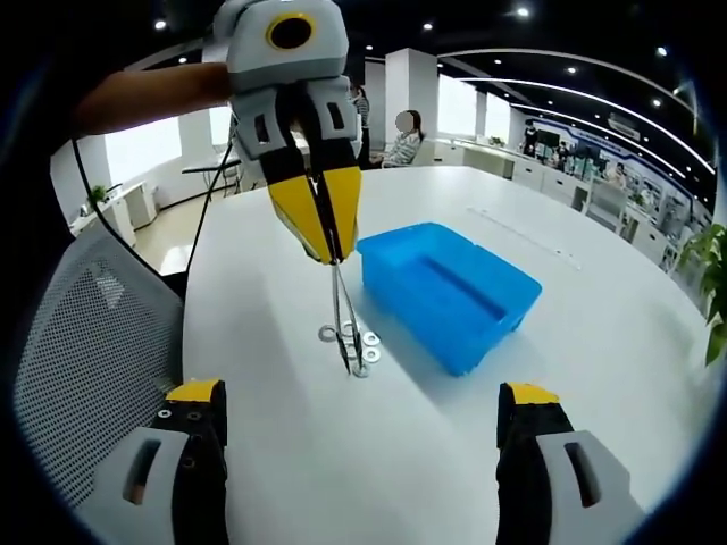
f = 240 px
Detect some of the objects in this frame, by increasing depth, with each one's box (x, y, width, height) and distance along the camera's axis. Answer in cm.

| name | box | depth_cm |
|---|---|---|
| metal washer | [362, 346, 19, 18] | 19.9 |
| metal washer | [362, 332, 19, 14] | 21.4 |
| metal washer | [318, 325, 18, 18] | 21.9 |
| blue plastic bin | [357, 223, 185, 153] | 25.9 |
| white chair | [410, 139, 25, 28] | 369.9 |

